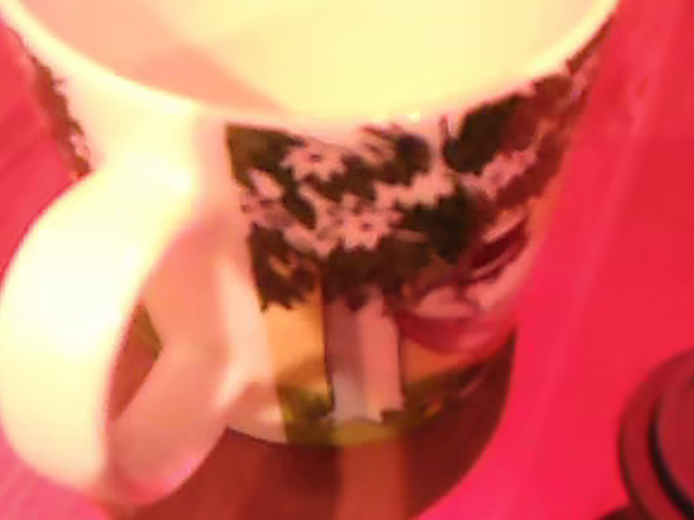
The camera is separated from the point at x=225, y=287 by 14.4 cm.
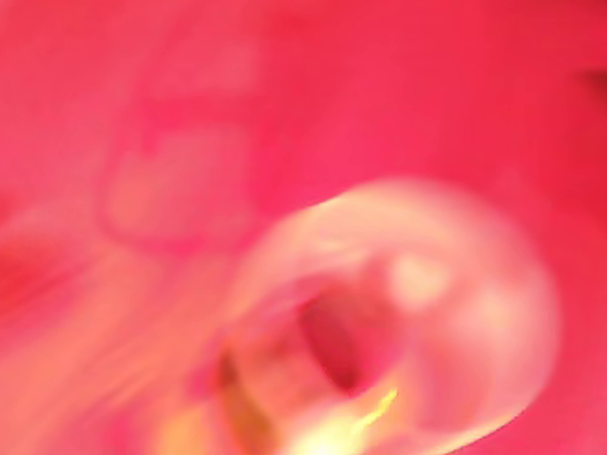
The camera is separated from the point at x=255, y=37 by 36.8 cm.
